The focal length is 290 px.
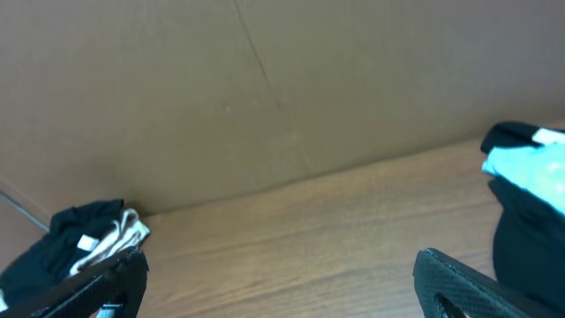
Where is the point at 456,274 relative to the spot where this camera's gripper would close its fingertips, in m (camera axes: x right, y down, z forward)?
(0.046, -0.005, -0.021)

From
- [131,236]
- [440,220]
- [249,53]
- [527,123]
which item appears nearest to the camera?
[440,220]

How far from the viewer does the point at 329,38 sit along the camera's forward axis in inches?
18.77

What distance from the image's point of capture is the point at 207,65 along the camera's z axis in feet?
1.695

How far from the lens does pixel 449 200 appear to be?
47.4 cm

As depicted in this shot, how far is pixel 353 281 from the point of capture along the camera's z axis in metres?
0.423

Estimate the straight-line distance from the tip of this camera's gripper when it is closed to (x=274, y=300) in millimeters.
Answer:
398

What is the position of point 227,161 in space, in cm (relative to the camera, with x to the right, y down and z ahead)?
(-12.0, 0.8, 65.8)

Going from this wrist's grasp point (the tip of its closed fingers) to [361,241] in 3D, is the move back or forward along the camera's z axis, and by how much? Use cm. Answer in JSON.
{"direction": "forward", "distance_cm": 38.1}

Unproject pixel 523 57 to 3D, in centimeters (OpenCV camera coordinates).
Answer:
(41.1, -16.9, 47.9)

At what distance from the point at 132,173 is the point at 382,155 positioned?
598mm

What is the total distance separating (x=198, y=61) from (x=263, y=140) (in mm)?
204

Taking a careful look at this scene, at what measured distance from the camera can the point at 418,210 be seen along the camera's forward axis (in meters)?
0.483

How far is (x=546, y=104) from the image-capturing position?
0.526m

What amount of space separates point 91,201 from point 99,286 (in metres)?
0.884

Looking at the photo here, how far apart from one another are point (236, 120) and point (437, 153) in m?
0.417

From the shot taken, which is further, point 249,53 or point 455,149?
point 455,149

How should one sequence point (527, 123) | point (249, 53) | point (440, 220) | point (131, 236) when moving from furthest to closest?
point (131, 236) → point (527, 123) → point (249, 53) → point (440, 220)

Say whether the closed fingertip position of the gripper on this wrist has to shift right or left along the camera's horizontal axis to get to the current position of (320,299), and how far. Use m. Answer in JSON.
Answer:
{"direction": "right", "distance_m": 0.059}

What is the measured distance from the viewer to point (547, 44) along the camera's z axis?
0.465 metres

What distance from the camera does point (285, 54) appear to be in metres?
0.496

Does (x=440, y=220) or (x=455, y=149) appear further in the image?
(x=455, y=149)

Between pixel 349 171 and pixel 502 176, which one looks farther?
pixel 349 171

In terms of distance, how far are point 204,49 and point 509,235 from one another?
0.541 m

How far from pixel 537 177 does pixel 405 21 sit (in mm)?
310

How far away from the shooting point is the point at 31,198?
2.714 ft

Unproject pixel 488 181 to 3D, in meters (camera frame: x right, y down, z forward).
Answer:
(0.345, 0.039, 0.469)
